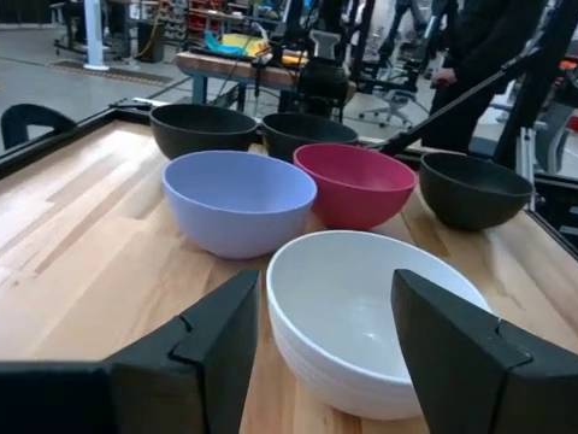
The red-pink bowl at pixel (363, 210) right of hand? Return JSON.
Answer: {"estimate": true}
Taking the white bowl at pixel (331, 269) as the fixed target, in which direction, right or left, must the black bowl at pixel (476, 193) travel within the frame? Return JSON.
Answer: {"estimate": "left"}
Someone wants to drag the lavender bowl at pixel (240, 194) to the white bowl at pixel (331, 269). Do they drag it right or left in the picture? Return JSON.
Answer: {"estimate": "right"}
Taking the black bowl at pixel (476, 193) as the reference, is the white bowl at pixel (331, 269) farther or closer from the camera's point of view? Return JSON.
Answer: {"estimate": "closer"}
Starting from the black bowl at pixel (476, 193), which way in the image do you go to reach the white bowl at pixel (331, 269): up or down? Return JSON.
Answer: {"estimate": "down"}
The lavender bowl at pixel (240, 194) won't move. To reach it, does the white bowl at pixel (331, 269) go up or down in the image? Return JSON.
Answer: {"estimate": "up"}
